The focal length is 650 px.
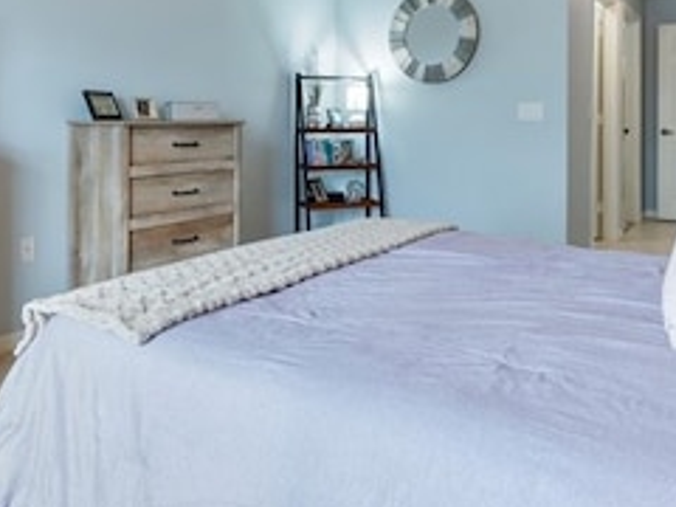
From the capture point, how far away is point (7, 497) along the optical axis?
4.96 ft

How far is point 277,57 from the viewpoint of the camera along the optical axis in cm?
415

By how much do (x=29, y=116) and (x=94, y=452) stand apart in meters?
2.05

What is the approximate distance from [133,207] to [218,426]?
196 cm

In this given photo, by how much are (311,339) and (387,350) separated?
0.51ft

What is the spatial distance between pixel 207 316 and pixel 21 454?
48 cm

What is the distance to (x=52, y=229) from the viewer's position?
3079 mm

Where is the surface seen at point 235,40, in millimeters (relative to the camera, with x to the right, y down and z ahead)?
(-629, -1329, 3832)

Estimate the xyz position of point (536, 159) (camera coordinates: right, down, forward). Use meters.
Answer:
(1.23, -0.61, 3.94)

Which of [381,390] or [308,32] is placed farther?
[308,32]

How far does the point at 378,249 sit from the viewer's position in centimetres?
207

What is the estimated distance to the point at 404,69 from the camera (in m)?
4.31

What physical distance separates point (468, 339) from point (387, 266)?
65 cm

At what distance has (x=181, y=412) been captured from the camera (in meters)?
1.22

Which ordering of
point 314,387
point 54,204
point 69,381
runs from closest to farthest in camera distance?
point 314,387 → point 69,381 → point 54,204

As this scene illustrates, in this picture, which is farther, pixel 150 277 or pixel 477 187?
pixel 477 187

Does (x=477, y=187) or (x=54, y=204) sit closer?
(x=54, y=204)

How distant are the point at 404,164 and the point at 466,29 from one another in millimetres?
1013

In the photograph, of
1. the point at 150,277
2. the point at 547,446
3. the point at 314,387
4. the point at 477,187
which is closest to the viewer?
the point at 547,446

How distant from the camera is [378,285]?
172 cm

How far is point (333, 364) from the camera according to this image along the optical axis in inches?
46.6

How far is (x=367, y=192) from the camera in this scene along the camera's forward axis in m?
4.45

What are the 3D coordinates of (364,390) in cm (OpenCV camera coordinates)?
(4, 20, 109)
